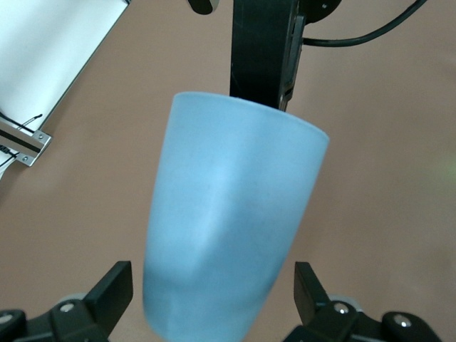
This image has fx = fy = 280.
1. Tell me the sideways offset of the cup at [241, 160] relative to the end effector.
0.015 m right
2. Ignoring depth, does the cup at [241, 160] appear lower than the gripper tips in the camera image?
no
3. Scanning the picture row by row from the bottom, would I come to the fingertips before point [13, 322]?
no
